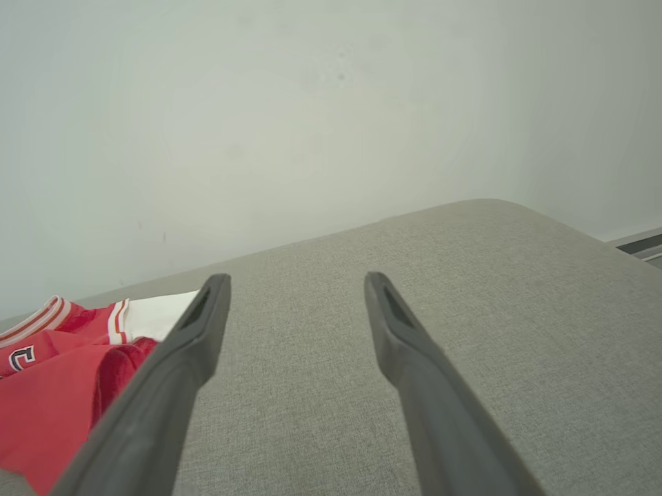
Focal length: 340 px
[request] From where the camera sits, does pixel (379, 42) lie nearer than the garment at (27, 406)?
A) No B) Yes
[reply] A) No
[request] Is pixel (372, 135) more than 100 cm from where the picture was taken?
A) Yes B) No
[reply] B) No
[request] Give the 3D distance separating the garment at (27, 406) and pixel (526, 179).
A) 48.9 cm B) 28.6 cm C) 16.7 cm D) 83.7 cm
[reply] D) 83.7 cm
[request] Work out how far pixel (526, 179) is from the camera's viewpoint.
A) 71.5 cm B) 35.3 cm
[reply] A) 71.5 cm
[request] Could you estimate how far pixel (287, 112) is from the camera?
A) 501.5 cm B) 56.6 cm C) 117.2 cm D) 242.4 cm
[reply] B) 56.6 cm
